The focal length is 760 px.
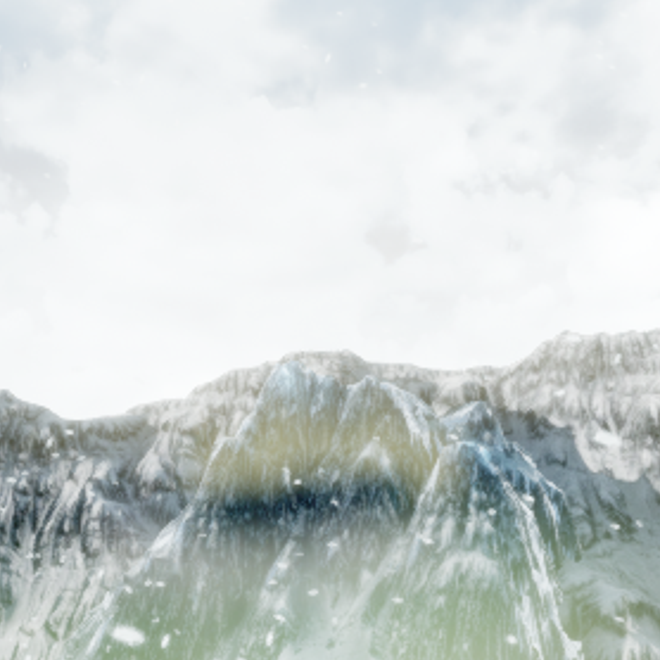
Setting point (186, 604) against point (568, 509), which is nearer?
point (186, 604)

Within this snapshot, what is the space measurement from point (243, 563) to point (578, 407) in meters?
6.58

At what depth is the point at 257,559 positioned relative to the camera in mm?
9343

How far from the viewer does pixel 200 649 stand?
26.8 feet

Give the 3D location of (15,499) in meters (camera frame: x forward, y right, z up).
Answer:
(12.38, -5.33, -2.90)

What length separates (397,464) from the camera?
1069 centimetres

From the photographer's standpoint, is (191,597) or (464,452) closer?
(191,597)

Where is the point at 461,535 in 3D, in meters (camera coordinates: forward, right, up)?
(8.97, 1.61, -2.52)

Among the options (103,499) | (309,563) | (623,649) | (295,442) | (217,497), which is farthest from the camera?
(103,499)

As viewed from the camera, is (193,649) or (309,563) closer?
(193,649)

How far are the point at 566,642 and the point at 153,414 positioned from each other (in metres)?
9.89

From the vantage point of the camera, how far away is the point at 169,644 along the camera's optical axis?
8.18 meters

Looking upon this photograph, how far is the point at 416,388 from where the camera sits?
1514 cm

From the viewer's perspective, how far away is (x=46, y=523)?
12.1 meters

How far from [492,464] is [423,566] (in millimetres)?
1870

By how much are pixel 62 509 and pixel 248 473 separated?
3.94 metres

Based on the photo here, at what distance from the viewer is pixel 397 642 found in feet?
25.8

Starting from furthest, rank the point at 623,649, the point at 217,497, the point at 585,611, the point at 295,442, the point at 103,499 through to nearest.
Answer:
the point at 103,499 → the point at 295,442 → the point at 217,497 → the point at 585,611 → the point at 623,649

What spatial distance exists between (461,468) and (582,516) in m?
2.10

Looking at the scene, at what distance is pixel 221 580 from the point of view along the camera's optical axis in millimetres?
8934

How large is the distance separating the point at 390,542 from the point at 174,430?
6.29 meters

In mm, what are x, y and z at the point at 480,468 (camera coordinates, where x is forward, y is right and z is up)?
(9799, 1963, -1858)

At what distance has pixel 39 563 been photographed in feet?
37.8
